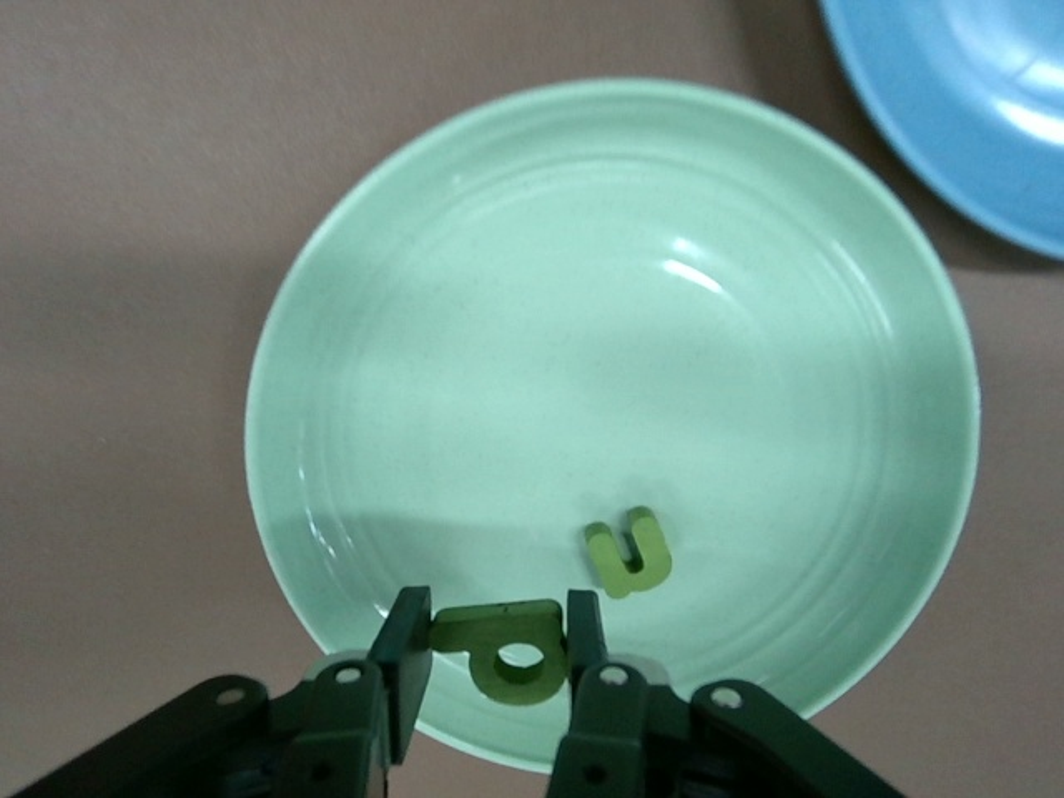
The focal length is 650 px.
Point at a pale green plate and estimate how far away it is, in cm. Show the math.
Pixel: (607, 298)
Endpoints: (264, 334), (977, 430)
Size in pixels = sqrt((977 - 264)^2 + (430 - 334)^2) = 719 px
Physical size: about 18.8 cm
Depth = focal length * physical size / size in pixels = 650 * 18.8 / 719 = 17.0 cm
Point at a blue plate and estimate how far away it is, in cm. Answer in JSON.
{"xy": [958, 78], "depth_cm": 16.7}
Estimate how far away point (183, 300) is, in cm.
19.0
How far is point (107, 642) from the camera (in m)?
0.22
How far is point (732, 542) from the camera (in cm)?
20.4
